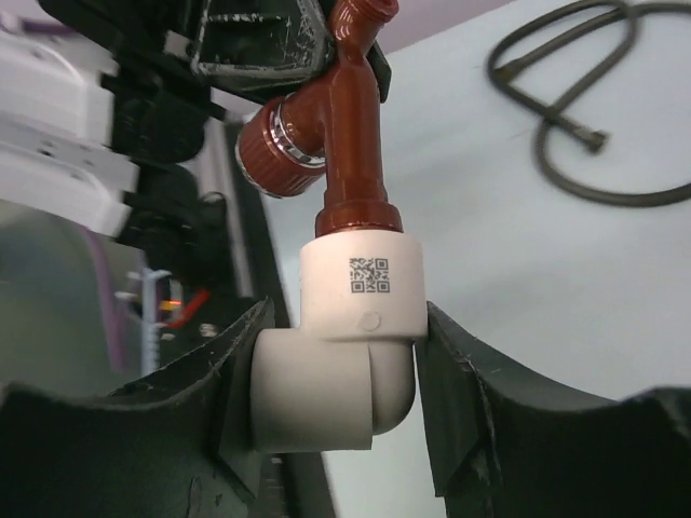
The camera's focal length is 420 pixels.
the spot at pixel (444, 221) z-depth (cm)	45
3D dist the spot at pixel (529, 40) to the spot at pixel (444, 221) (cm)	31
the spot at pixel (606, 113) camera depth (cm)	46
